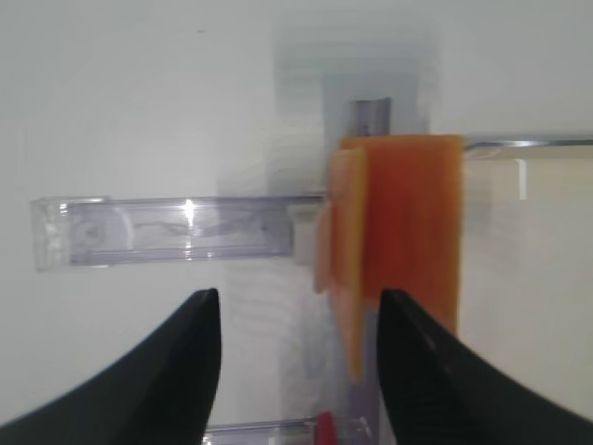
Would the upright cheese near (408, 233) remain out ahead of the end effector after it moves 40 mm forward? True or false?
True.
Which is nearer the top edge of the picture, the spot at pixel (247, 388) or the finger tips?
The finger tips.
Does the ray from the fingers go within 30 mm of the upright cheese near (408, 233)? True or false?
False.
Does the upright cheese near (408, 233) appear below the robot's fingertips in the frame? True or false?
False.
